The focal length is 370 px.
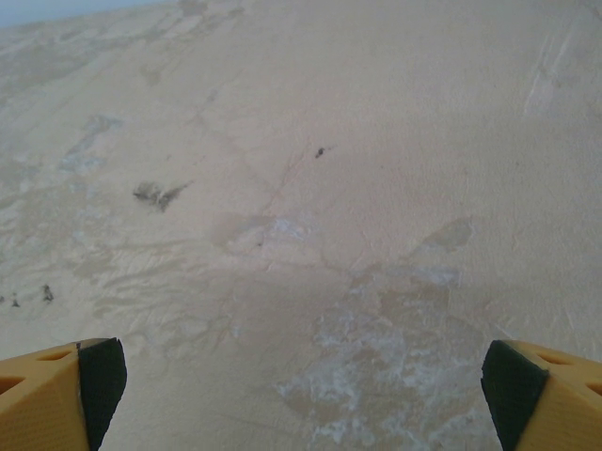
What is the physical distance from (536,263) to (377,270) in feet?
0.226

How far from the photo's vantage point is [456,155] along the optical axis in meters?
0.204

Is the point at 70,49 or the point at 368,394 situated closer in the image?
the point at 368,394

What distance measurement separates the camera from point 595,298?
0.491 ft

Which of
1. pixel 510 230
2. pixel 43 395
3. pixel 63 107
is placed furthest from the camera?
pixel 63 107

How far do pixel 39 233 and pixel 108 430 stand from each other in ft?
0.414

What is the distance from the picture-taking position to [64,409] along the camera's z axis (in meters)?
0.074

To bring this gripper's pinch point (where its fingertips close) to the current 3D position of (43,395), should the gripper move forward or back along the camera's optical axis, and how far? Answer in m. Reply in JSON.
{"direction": "back", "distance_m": 0.026}

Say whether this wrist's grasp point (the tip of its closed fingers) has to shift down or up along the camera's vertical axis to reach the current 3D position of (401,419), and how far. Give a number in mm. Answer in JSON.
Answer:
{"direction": "down", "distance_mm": 38}

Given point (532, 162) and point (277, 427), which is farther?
point (532, 162)

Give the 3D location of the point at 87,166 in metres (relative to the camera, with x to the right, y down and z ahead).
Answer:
(-0.138, -0.037, 0.241)

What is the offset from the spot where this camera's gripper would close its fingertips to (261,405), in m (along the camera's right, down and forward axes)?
(-0.015, 0.037, 0.049)

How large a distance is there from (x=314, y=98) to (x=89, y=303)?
0.183 metres

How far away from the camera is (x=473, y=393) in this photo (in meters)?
0.136

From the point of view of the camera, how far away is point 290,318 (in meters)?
0.162

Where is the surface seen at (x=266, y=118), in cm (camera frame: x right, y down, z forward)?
(-2.1, -6.9, 24.5)

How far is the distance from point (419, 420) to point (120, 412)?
0.382 feet

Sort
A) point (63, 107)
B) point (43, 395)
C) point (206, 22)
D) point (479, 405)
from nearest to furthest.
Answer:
point (43, 395) < point (479, 405) < point (63, 107) < point (206, 22)

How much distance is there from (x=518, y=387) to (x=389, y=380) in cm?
6.8

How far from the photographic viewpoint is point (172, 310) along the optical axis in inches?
6.77

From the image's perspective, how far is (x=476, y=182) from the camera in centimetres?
19.2

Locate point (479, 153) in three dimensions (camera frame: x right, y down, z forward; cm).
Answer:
(9.9, -3.8, 20.3)

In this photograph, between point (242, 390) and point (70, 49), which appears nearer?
point (242, 390)

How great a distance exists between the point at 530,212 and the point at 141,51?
32.4 centimetres

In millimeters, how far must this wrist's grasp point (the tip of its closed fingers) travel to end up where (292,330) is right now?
66

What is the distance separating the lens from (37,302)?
185 millimetres

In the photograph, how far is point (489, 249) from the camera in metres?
0.168
